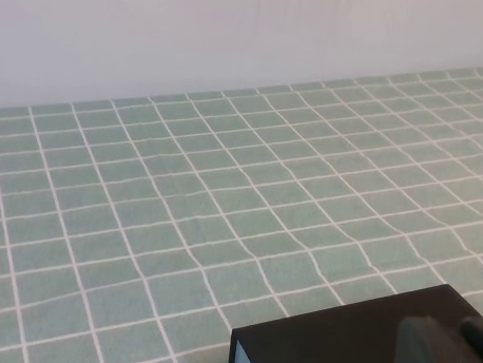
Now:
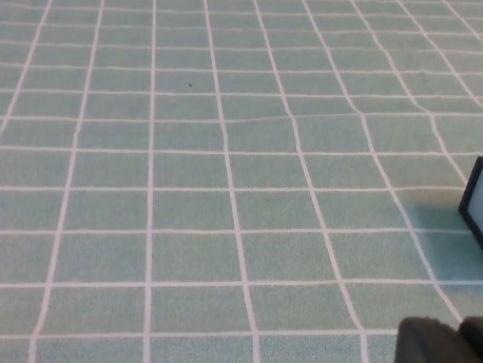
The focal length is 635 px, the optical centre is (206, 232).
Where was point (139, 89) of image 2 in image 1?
out of view
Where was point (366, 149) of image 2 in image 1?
[151, 314]
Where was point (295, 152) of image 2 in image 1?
[89, 330]
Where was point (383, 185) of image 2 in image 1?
[166, 352]
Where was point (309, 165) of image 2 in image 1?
[101, 343]
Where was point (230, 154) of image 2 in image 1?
[28, 346]
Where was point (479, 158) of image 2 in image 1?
[234, 331]
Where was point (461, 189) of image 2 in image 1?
[228, 346]
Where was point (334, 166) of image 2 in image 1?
[124, 339]
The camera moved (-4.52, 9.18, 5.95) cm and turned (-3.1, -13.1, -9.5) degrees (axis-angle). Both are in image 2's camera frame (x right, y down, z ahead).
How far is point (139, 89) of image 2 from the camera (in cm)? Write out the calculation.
In image 1: out of view, so can't triangulate
Depth by eye ~ 47.4 cm
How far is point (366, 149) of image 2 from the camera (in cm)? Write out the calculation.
In image 1: (151, 314)
Lens distortion: small
With the camera's turn undone = (151, 314) rotated by (3.1, 13.1, 9.5) degrees = (286, 281)
Parallax in y = 281 - 149 = 132 px
Pixels from centre = 281 - 232 = 49 px
Depth = (focal length * move down - pixels from centre * move ahead) / parallax = (635 * 9.18 - 49 * 5.95) / 132 = (5829.3 - 291.55) / 132 = 5537.75 / 132 = 42.0 cm
